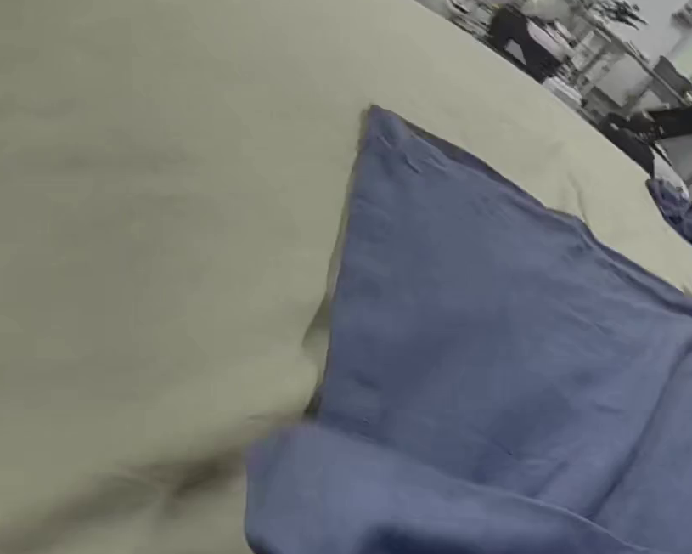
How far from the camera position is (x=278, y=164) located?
280 millimetres

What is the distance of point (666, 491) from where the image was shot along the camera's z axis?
9.21 inches

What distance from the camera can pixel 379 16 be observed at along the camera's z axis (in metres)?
0.631

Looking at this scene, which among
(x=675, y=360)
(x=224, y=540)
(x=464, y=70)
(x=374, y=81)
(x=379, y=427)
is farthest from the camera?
(x=464, y=70)

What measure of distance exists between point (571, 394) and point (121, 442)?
0.756 feet

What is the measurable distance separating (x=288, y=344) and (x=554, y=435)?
0.467ft

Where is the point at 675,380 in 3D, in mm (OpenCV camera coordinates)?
(268, 81, 324)

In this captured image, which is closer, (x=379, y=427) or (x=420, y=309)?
(x=379, y=427)

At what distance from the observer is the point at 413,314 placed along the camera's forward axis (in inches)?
9.44

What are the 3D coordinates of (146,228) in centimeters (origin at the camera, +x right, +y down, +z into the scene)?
(-8.8, -2.3, 20.5)

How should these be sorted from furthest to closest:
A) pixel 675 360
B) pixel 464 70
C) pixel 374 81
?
pixel 464 70
pixel 374 81
pixel 675 360

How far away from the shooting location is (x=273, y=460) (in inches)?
6.06

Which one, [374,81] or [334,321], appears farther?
[374,81]

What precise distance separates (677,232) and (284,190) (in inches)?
33.14

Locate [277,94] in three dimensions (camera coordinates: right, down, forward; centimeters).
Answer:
(-5.5, -12.8, 33.6)

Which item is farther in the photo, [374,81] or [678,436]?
[374,81]

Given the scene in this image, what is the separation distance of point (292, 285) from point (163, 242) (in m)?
0.061

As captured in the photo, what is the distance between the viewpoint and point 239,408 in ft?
0.554

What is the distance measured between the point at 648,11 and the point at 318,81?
636.0 centimetres

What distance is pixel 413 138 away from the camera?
38.1 cm

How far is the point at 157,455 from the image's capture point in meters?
0.145

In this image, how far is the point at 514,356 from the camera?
0.251 meters

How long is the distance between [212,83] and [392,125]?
14.5cm
